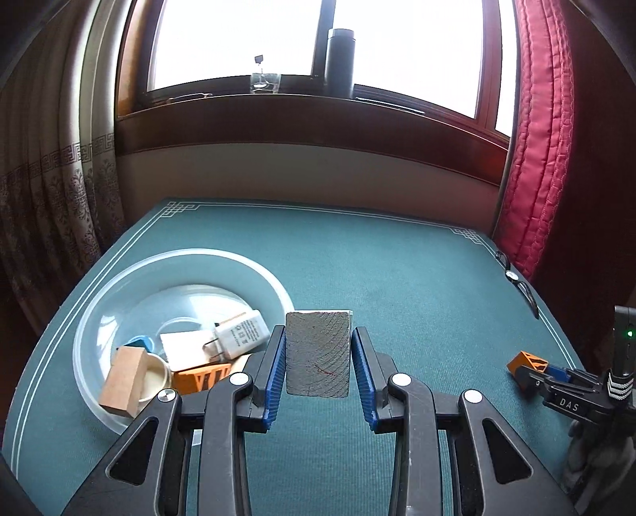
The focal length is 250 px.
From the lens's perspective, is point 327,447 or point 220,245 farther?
point 220,245

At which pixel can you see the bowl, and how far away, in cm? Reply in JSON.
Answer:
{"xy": [119, 278], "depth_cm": 20.9}

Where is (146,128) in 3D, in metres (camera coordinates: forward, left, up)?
(0.415, 0.421, 0.345)

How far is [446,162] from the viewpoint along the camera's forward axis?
48.0cm

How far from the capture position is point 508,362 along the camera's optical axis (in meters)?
0.209

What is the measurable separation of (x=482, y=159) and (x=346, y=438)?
0.644 m

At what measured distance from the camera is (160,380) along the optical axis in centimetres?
14.2

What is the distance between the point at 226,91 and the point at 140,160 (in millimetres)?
282

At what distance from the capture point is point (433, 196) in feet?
1.714

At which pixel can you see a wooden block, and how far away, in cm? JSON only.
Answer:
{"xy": [318, 353], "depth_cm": 10.4}

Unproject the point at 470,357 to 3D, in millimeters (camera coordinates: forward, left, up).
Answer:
(218, -168, -98)

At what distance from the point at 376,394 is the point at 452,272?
34.2 centimetres

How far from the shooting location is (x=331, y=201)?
0.536 meters

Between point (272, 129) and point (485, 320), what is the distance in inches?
20.28

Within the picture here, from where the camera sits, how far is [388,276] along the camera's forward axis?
1.058ft

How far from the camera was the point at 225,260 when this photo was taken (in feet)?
0.864

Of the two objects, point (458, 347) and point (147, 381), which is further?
point (458, 347)

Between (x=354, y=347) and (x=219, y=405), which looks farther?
(x=354, y=347)

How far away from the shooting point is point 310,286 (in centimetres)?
28.9
